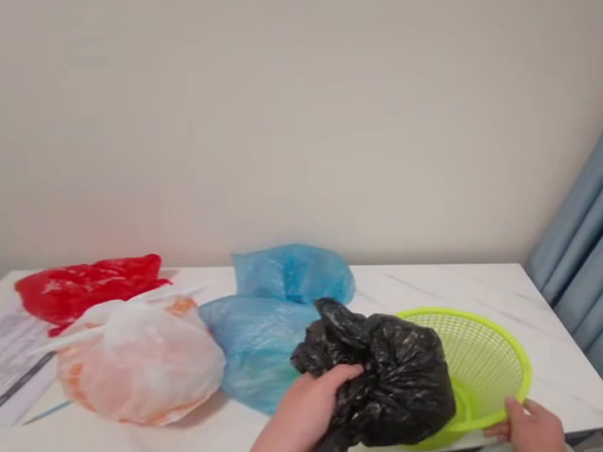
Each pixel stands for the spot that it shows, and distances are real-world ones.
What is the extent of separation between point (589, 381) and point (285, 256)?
2.468 ft

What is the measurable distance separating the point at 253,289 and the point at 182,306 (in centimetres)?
18.7

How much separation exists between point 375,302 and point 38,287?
23.69 inches

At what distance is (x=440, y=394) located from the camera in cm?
32.6

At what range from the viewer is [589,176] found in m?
0.701

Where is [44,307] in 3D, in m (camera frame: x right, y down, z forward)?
(-0.426, 0.201, 0.879)

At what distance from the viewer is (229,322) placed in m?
0.726

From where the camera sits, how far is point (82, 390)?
63.4cm

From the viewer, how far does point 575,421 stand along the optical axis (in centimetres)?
56.6

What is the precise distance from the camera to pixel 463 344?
23.96 inches

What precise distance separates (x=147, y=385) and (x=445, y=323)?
1.467 feet

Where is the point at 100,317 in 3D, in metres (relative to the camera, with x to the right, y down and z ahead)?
(-0.269, 0.179, 0.679)

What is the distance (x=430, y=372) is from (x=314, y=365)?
107 mm

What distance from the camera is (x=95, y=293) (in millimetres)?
813

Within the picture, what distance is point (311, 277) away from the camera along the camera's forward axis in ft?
2.899

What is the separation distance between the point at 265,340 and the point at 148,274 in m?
0.387

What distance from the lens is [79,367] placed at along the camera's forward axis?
2.094ft

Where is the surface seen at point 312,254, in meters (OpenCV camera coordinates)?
(0.029, 0.089, 0.960)
